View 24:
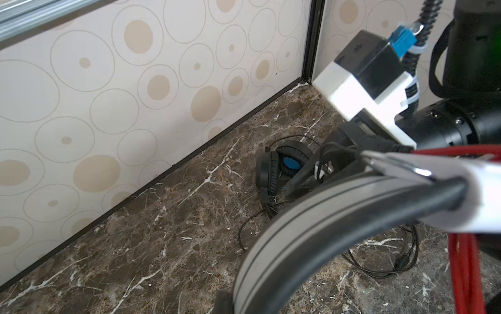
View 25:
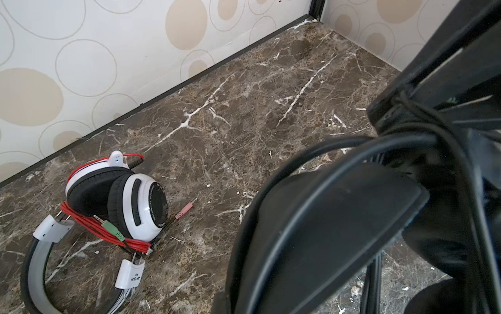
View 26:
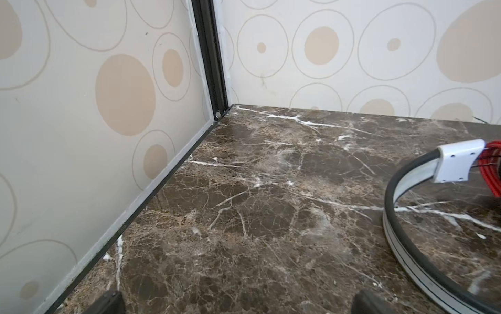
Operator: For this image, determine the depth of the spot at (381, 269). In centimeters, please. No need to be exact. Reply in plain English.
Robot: It's 21 cm away.
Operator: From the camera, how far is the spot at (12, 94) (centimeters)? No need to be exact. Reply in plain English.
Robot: Depth: 21 cm.
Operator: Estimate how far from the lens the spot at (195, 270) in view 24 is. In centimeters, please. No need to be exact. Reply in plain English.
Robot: Maybe 50 cm.
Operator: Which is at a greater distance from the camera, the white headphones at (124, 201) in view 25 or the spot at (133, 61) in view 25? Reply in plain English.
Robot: It's the spot at (133, 61) in view 25.
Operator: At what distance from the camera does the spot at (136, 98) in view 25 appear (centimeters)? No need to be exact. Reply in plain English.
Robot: I'd estimate 53 cm.
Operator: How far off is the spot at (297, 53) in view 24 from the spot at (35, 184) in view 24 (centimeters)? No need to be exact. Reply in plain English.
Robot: It comes to 82 cm.
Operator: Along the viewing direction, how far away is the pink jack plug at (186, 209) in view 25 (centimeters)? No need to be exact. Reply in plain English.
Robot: It's roughly 39 cm from the lens.
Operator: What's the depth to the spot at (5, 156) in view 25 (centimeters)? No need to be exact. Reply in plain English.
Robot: Somewhere near 41 cm.
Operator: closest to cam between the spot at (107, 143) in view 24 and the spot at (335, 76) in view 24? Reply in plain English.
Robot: The spot at (335, 76) in view 24 is nearer the lens.
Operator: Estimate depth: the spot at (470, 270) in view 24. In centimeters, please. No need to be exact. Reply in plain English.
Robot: It's 11 cm away.
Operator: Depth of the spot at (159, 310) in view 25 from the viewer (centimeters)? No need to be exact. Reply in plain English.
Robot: 32 cm.
